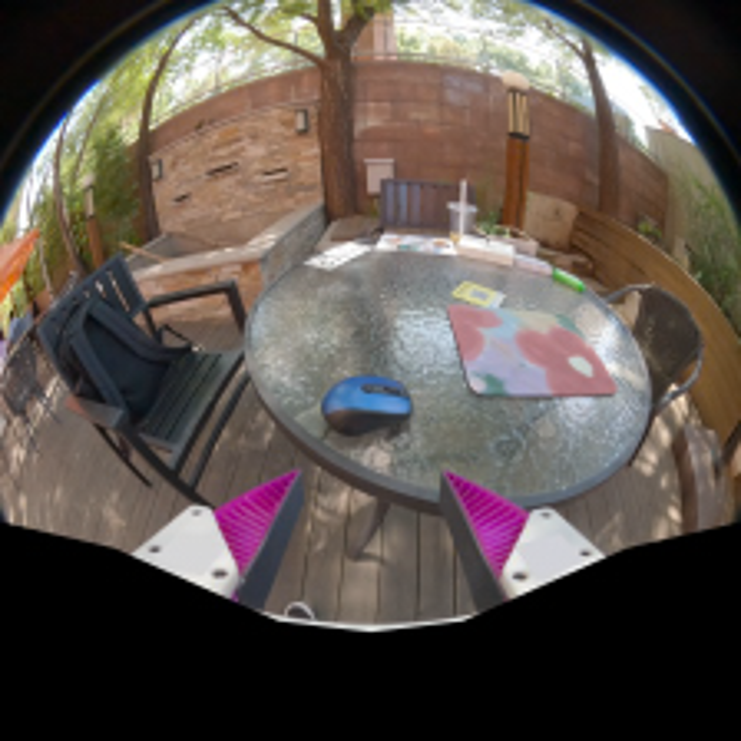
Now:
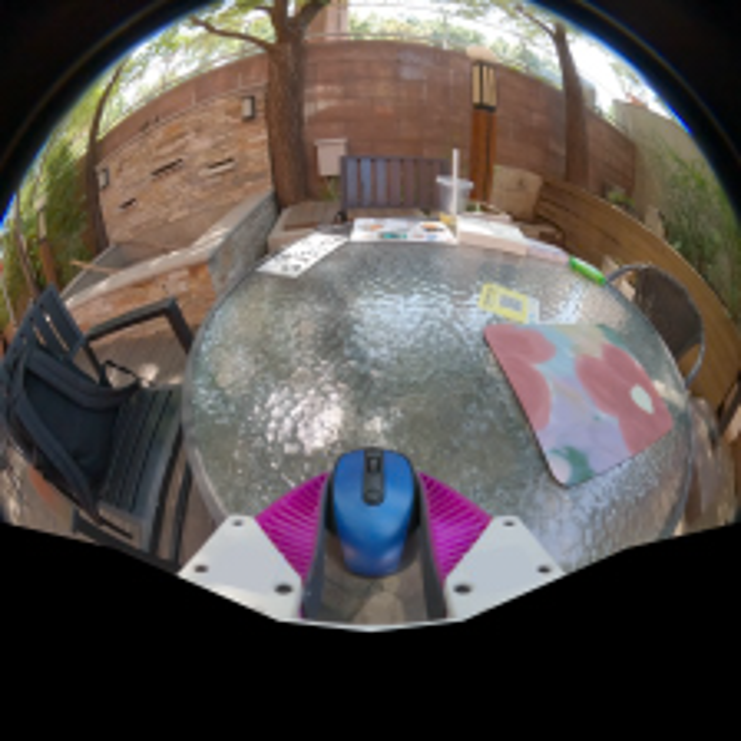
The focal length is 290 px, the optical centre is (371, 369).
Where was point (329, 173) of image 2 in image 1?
[374, 192]
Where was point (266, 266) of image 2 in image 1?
[309, 262]
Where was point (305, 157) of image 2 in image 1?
[355, 174]
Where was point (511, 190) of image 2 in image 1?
[547, 219]
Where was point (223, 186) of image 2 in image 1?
[276, 194]
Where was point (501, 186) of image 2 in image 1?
[537, 215]
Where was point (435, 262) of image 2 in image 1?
[435, 268]
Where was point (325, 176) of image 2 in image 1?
[372, 195]
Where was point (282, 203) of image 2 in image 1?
[332, 216]
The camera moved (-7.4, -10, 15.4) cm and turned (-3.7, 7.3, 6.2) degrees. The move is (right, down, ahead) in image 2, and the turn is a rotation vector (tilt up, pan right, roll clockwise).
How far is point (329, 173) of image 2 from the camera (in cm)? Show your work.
Match in image 1: (374, 192)
Lens distortion: too large to triangulate
Estimated depth ≈ 259.6 cm
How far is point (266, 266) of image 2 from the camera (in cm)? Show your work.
Match in image 1: (309, 262)
Lens distortion: too large to triangulate
Estimated depth ≈ 45.0 cm
